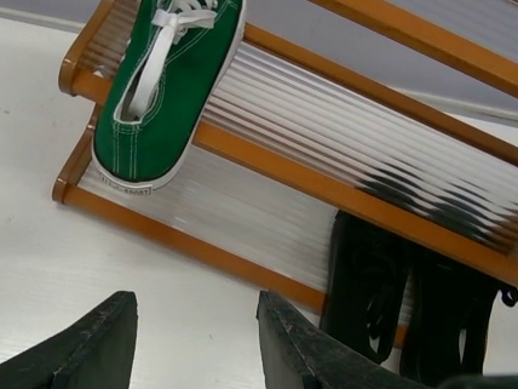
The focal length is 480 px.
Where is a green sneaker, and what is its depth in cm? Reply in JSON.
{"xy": [189, 27], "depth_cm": 33.1}
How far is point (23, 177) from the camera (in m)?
0.515
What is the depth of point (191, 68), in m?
0.363
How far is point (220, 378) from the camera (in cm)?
48.1
